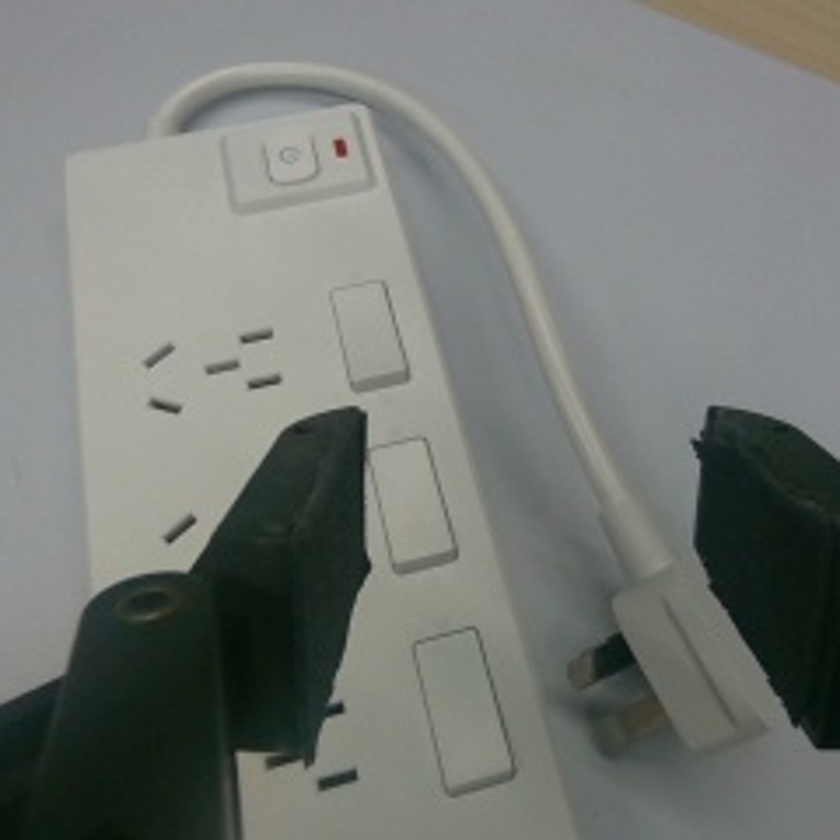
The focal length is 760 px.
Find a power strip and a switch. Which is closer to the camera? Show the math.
Power strip: pixel (250, 309), depth ≈ 18.6 cm
Switch: pixel (477, 761), depth ≈ 14.4 cm
Comparison: 14.4 < 18.6
Closer: switch
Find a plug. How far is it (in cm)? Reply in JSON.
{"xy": [677, 638], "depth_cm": 14.7}
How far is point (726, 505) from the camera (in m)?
0.092
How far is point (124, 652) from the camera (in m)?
0.061
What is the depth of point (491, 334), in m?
0.215
